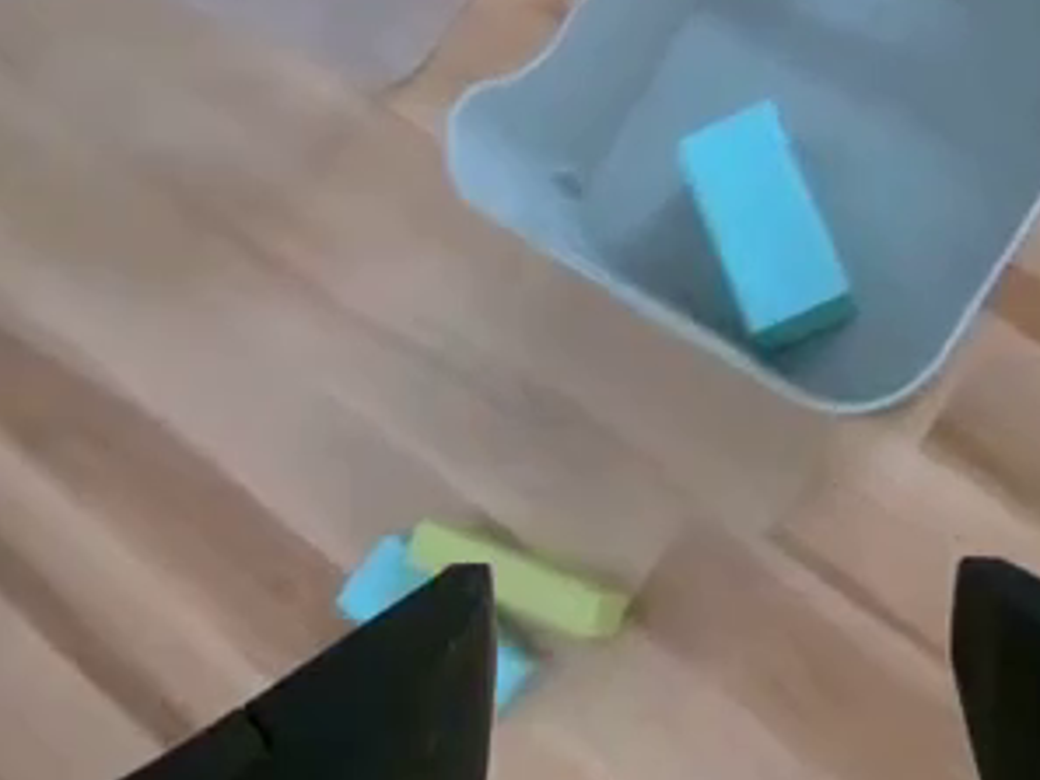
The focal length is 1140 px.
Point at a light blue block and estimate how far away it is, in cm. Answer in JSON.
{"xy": [758, 222], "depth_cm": 31.5}
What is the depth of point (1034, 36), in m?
0.330
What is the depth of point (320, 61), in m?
0.402
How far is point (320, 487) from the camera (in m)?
0.378
